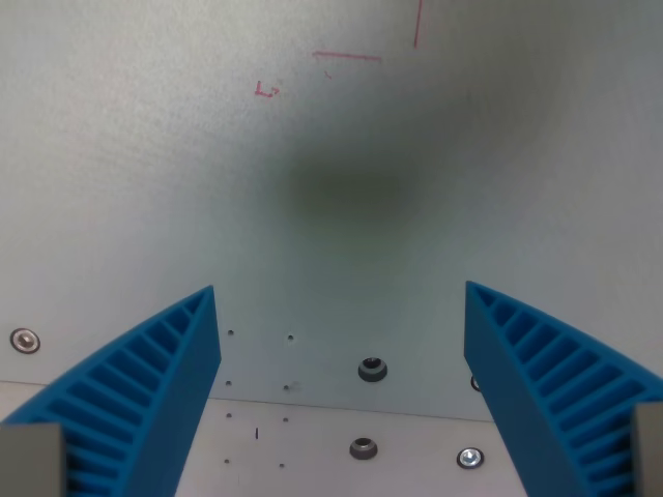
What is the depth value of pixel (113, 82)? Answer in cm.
The camera is 39.4 cm from pixel (113, 82).
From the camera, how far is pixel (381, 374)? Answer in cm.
Close to 49.7 cm.
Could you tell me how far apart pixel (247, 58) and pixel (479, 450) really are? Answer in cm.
~36.7 cm
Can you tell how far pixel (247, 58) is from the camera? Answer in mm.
Estimated at 387 mm.
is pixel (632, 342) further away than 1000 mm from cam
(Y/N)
N
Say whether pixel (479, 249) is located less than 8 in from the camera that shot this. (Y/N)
N
